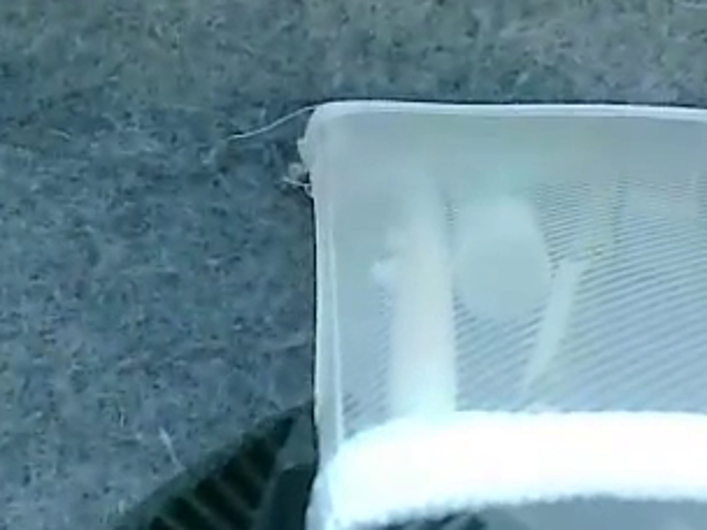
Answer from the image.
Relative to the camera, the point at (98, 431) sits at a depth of 10.5 inches.
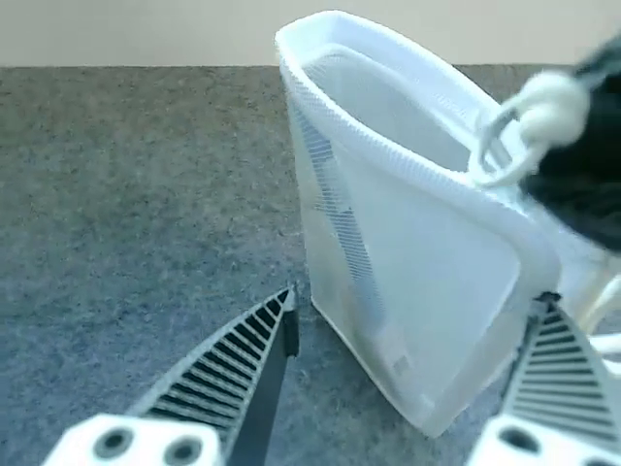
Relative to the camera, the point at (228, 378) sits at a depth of 3.8 inches.
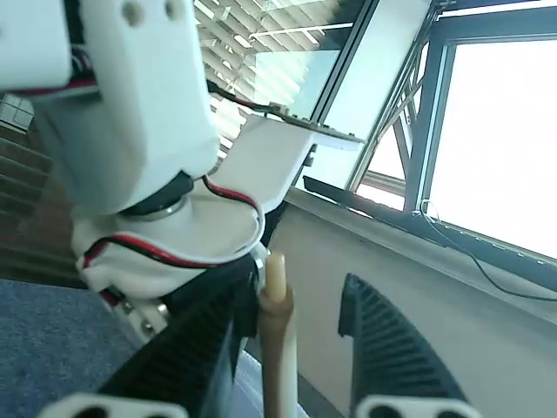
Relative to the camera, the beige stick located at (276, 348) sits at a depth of 5.0 inches.
